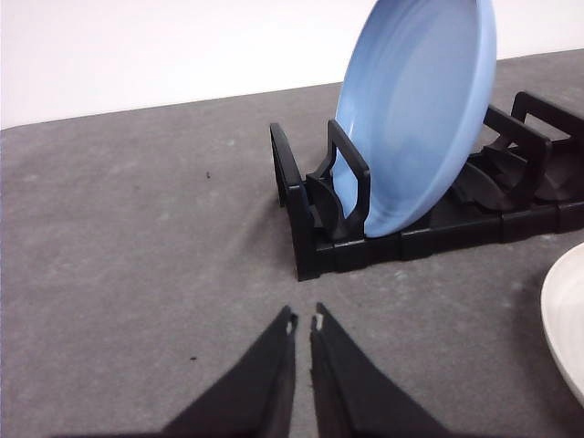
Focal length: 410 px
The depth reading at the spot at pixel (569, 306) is 25.6 centimetres.
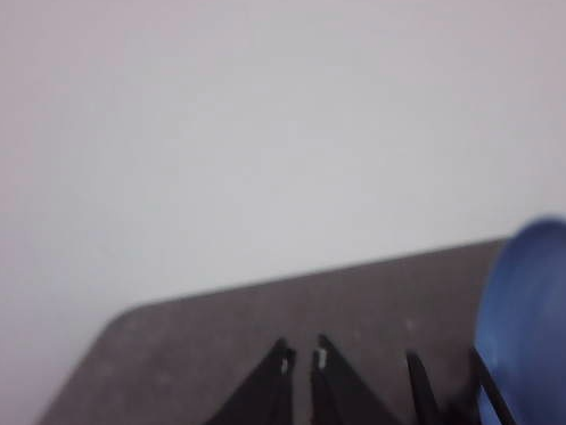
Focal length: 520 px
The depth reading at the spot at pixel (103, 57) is 72.6 centimetres.
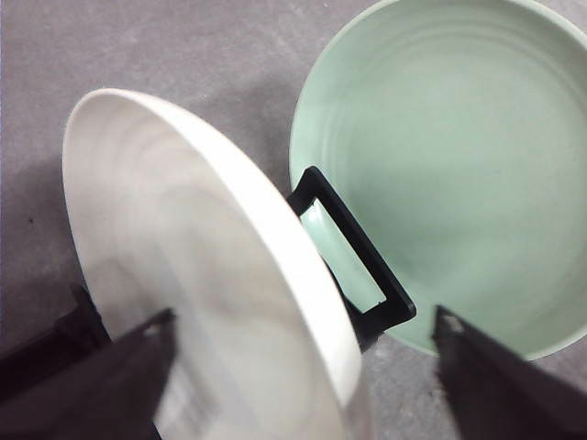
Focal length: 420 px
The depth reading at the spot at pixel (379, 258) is 23.8 centimetres.
